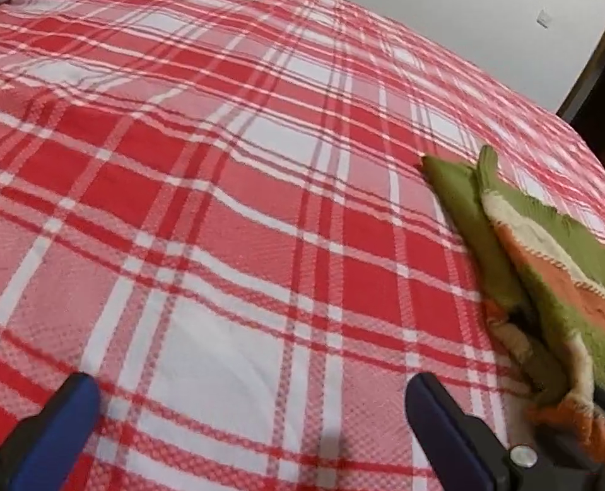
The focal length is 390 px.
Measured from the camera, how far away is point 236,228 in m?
0.172

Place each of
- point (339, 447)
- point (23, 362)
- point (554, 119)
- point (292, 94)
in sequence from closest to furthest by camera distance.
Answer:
point (23, 362)
point (339, 447)
point (292, 94)
point (554, 119)

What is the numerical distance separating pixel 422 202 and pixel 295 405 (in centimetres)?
18.6

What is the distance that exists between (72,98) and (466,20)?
219.9 cm

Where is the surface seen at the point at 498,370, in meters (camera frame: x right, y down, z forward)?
(0.105, 0.063, 0.177)

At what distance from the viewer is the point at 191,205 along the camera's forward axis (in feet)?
0.558

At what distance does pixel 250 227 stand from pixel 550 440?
18.7 centimetres

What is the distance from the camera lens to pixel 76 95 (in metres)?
0.195

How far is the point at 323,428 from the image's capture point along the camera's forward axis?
12.4 centimetres

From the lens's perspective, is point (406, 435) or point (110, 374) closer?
point (110, 374)

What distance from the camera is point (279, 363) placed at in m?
0.135

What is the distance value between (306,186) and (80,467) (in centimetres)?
17.9

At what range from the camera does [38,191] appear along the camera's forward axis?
13.9cm

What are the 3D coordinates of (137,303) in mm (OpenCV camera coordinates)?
(-59, 20, 127)

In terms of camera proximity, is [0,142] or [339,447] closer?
[339,447]

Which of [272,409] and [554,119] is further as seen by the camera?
[554,119]

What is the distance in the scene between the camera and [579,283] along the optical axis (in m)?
0.247

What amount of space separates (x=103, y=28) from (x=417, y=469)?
416mm

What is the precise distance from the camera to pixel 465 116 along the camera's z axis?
477 millimetres

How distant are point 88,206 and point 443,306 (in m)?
0.181

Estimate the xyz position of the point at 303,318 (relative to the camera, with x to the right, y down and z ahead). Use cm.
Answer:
(0.0, 2.9, 15.4)

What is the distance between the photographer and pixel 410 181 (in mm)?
280

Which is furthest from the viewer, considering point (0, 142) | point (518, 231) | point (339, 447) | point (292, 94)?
point (292, 94)
